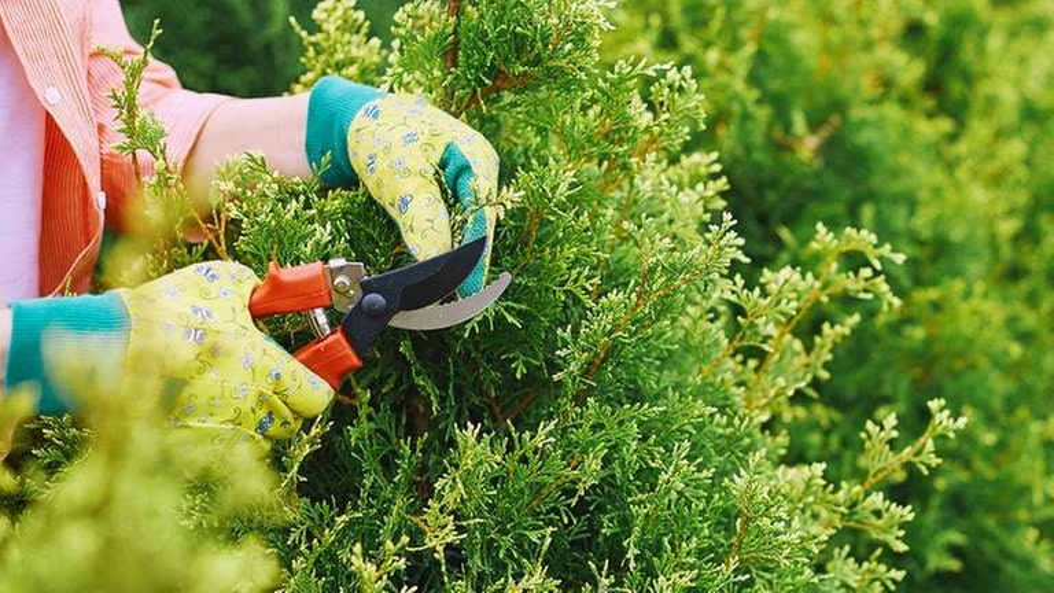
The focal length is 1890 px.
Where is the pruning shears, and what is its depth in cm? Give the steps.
Pixel: (372, 304)
Opposite edges: (254, 315), (509, 279)
Span in the image = sqrt((509 - 254)^2 + (315 - 279)^2) = 258 px
Real span ≈ 12.6 cm
Depth = focal length * real span / span in the image = 1890 * 12.6 / 258 = 92.3 cm
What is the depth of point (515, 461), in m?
0.943
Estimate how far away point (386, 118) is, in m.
0.990
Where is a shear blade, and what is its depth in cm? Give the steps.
Pixel: (452, 309)
Opposite edges: (391, 326), (511, 282)
Span in the image = sqrt((511 - 391)^2 + (326 - 282)^2) = 128 px
Real span ≈ 6.4 cm
Depth = focal length * real span / span in the image = 1890 * 6.4 / 128 = 94.5 cm
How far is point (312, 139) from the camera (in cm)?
103.6
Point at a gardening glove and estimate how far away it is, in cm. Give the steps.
Pixel: (406, 165)
Opposite edges: (313, 88), (492, 234)
Span in the image = sqrt((492 - 313)^2 + (234 - 88)^2) = 231 px
Real span ≈ 11.9 cm
Depth = focal length * real span / span in the image = 1890 * 11.9 / 231 = 97.4 cm
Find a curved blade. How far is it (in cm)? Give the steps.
Pixel: (406, 291)
Opposite edges: (343, 330), (486, 242)
Span in the image = sqrt((486 - 343)^2 + (330 - 242)^2) = 168 px
Real span ≈ 8.2 cm
Depth = focal length * real span / span in the image = 1890 * 8.2 / 168 = 92.2 cm
